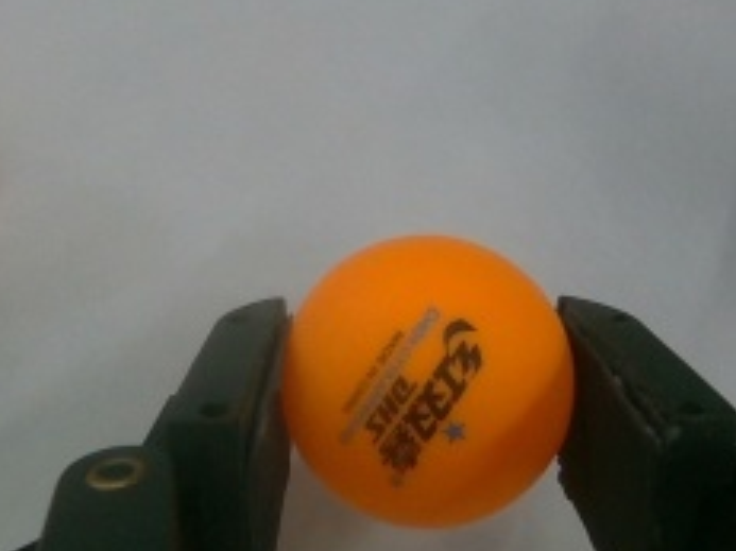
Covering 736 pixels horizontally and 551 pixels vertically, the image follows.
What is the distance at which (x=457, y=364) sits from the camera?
6.9 cm

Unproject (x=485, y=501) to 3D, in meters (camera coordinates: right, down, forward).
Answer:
(0.013, 0.025, 0.074)

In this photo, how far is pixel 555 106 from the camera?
0.20 m

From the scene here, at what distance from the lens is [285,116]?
171mm

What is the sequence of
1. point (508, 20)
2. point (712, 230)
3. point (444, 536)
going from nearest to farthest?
point (444, 536) < point (712, 230) < point (508, 20)

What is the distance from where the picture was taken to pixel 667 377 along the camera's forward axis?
7.0 cm

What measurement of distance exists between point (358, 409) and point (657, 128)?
174mm

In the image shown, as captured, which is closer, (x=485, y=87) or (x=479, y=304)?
(x=479, y=304)

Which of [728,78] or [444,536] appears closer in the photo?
[444,536]

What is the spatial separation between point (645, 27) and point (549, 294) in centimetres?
12.8

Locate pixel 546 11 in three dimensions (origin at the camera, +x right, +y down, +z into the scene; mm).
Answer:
(57, -85, 228)

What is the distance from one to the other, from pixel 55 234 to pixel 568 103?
5.69 inches

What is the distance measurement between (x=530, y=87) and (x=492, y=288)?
145 mm

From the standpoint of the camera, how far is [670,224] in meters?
0.19

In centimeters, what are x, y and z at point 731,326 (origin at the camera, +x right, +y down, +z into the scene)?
(9.0, 1.3, 17.3)

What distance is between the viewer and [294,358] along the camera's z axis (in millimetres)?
81

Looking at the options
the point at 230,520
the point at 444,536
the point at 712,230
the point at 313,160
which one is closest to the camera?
the point at 230,520

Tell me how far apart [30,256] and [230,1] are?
9.6 centimetres

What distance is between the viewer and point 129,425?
120mm

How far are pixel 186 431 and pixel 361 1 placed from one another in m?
0.17

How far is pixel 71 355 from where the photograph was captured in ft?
0.41

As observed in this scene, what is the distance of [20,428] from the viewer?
115mm

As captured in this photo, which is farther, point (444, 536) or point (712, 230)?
point (712, 230)
